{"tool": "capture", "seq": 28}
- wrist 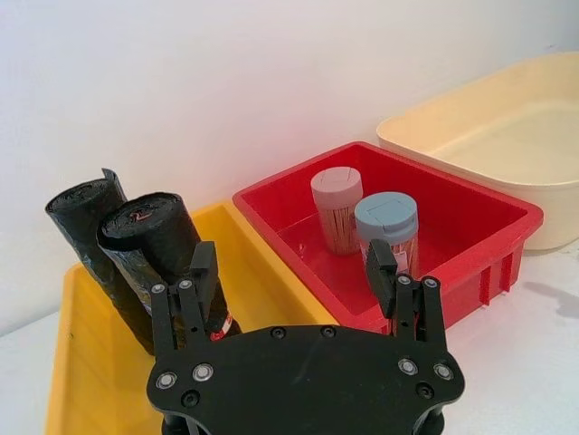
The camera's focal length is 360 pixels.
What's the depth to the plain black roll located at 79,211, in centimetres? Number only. 23.9
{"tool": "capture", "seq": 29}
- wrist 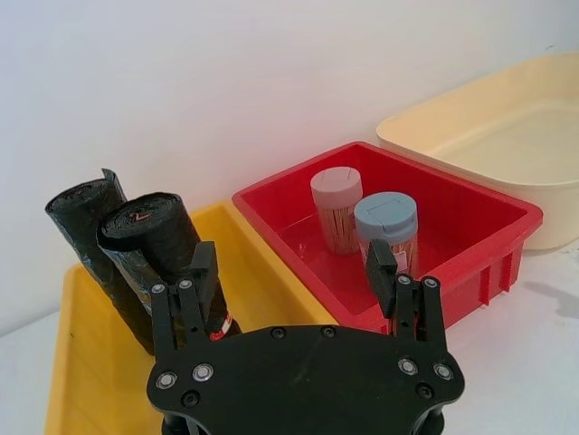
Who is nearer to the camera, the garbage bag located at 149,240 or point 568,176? garbage bag located at 149,240
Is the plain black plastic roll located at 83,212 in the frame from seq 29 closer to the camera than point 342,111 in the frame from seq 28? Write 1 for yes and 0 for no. 1
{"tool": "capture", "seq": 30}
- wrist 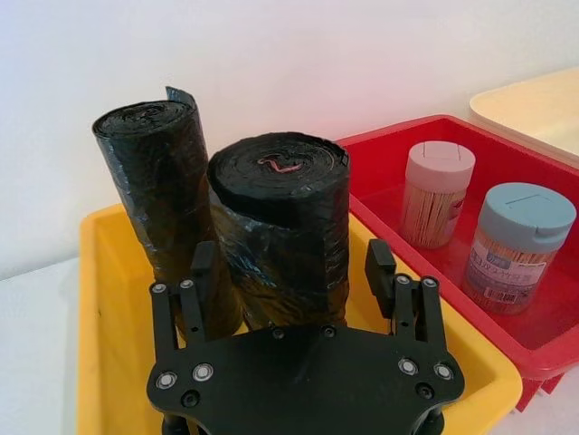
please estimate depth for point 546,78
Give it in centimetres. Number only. 49.1
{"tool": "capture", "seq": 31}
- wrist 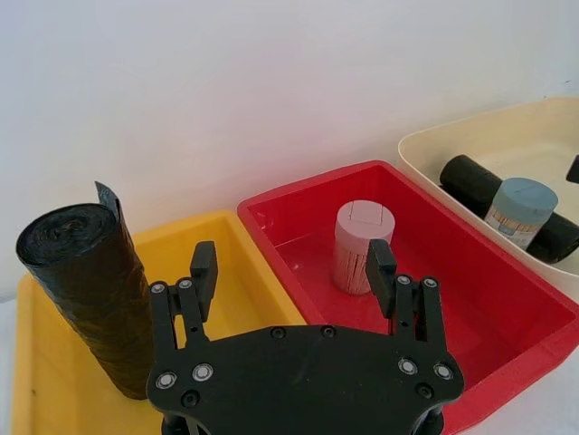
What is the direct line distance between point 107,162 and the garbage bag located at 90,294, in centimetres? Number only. 15.5
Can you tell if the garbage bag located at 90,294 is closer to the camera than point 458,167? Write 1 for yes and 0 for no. 1
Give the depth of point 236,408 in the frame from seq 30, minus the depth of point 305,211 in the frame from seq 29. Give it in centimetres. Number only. -37.5
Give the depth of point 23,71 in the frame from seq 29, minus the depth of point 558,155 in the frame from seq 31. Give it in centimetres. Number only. -27.3
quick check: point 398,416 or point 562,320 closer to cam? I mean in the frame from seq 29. point 398,416
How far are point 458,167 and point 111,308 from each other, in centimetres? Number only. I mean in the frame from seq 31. 43.4
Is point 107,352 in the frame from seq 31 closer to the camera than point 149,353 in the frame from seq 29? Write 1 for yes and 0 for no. 1
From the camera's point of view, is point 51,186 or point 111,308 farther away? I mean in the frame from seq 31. point 51,186
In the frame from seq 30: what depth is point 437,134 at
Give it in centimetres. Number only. 40.5
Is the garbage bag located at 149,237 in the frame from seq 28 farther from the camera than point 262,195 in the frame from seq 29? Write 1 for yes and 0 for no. 0
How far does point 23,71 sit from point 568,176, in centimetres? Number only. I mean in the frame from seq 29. 61.6
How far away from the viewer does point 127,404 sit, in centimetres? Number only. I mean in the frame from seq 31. 27.5
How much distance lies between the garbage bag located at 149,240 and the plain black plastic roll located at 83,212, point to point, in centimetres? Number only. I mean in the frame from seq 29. 9.5
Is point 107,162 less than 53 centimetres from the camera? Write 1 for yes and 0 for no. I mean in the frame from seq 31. 1
